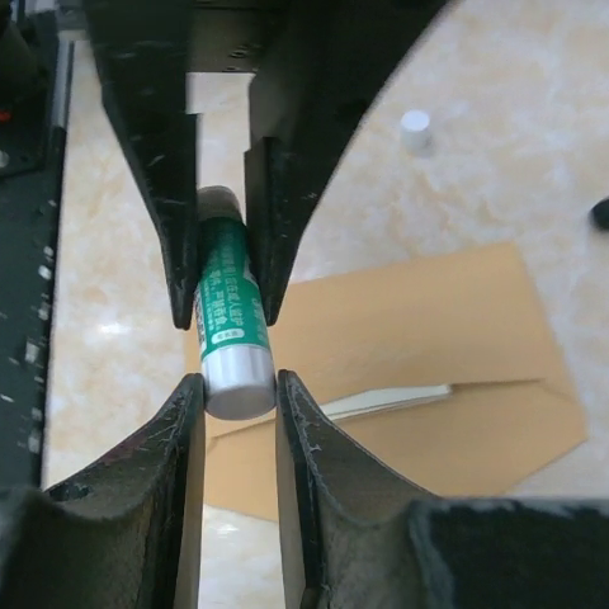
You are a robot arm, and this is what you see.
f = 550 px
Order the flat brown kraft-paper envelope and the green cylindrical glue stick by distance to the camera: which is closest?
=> The green cylindrical glue stick.
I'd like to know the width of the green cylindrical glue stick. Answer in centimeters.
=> My estimate is 1.7 cm.
